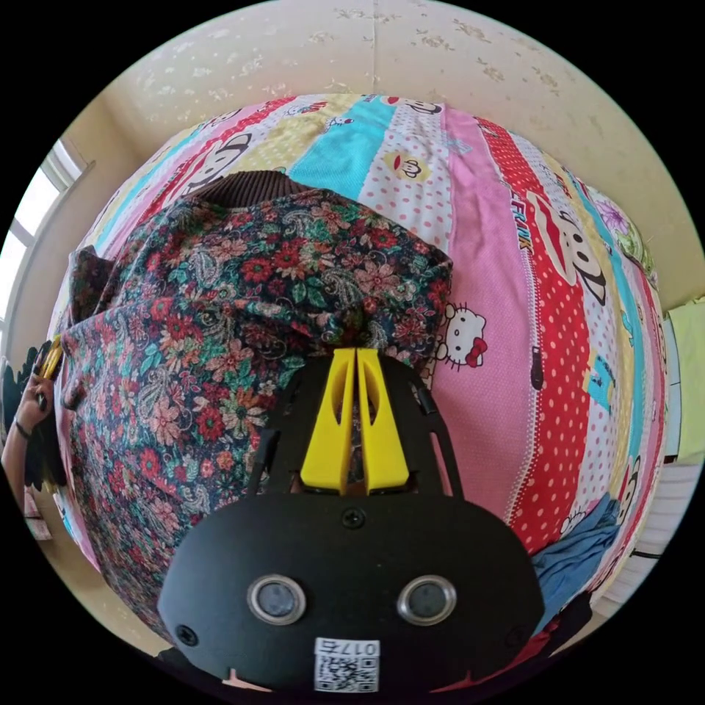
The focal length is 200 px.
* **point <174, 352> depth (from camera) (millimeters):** 139
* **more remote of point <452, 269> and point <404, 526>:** point <452, 269>
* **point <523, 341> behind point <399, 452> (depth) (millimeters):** 94
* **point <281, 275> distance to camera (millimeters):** 160
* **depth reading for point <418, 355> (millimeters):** 150
